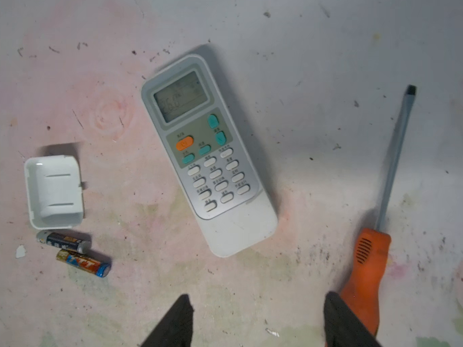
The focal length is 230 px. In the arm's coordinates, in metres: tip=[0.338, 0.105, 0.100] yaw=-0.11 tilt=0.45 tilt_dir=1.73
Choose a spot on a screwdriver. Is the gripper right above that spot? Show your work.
Screwdriver: at (358, 294)
Spot straight below the gripper: (266, 240)
Error right in the image ~ 0.063 m
Error up in the image ~ -0.027 m
Image right, in the arm's axes = (cos(yaw), sin(yaw)) = (cos(-0.11), sin(-0.11)) = (0.994, -0.110)
Image up, in the arm's axes = (-sin(yaw), cos(yaw)) = (0.110, 0.994)
Move = error right * image right + error up * image up = 0.063 * (0.994, -0.110) + (-0.027) * (0.110, 0.994) = (0.060, -0.034) m
Goal = tip + move = (0.338, 0.105) + (0.060, -0.034) = (0.398, 0.071) m
Distance to move = sqrt(0.060**2 + (-0.034)**2) = 0.069 m
Lined up (within 0.02 m)? 0.069 >= 0.02, so no
